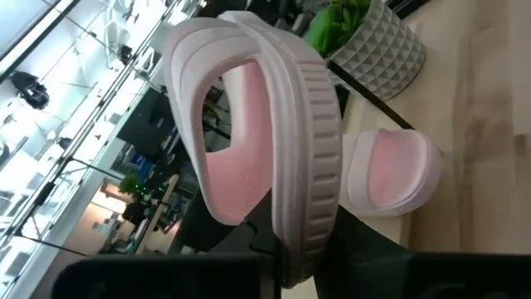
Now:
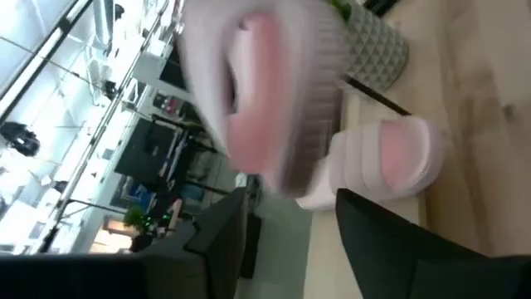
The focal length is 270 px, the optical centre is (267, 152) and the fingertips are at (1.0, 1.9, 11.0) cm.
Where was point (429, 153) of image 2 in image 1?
[422, 175]
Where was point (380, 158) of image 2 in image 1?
[369, 171]
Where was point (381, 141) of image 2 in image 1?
[373, 153]
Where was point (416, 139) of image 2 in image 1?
[412, 158]
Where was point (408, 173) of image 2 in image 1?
[396, 193]
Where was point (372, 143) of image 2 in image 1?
[365, 153]
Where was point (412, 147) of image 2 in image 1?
[406, 165]
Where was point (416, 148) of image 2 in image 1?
[410, 167]
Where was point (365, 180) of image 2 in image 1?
[349, 193]
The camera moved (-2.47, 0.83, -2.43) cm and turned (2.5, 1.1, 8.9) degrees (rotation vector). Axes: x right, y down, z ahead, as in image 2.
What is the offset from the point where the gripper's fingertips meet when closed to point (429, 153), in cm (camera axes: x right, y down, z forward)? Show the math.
Same point in image 1: (422, 175)
Lens distortion: small
Without the rotation = (422, 175) rotated by (-2.5, -1.1, -8.9) degrees = (418, 163)
Shift in x = 418 - 429 = -11 px
Pixels from centre = 418 - 267 = 151 px
Depth = (focal length × move right - pixels from centre × move ahead) / shift = (270 × (-2.47) - 151 × (-2.43)) / (-11) = (-666.9 - (-366.93)) / (-11) = -299.97 / (-11) = 27.3 cm
Right of the camera = (x - centre x) × depth / focal length = (429 - 267) × 27.3 / 270 = 16.4 cm
Down from the camera = (y - centre y) × depth / focal length = (153 - 152) × 27.3 / 270 = 0.1 cm
Offset = (right, down, depth) - fingertips = (16.4, 0.1, 27.3) - (1.0, 1.9, 11.0) = (15.4, -1.8, 16.3) cm
Is that point where the fingertips would close? no
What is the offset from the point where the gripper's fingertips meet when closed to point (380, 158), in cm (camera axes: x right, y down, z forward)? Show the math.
Same point in image 1: (369, 171)
Lens distortion: small
Without the rotation = (369, 171) rotated by (-2.5, -1.1, -8.9) degrees = (366, 167)
Shift in x = 366 - 380 = -14 px
Pixels from centre = 366 - 267 = 99 px
Depth = (focal length × move right - pixels from centre × move ahead) / shift = (270 × (-2.47) - 99 × (-2.43)) / (-14) = (-666.9 - (-240.57)) / (-14) = -426.33 / (-14) = 30.5 cm
Right of the camera = (x - centre x) × depth / focal length = (380 - 267) × 30.5 / 270 = 12.8 cm
Down from the camera = (y - centre y) × depth / focal length = (158 - 152) × 30.5 / 270 = 0.7 cm
Offset = (right, down, depth) - fingertips = (12.8, 0.7, 30.5) - (1.0, 1.9, 11.0) = (11.8, -1.2, 19.5) cm
Is that point where the fingertips would close? no
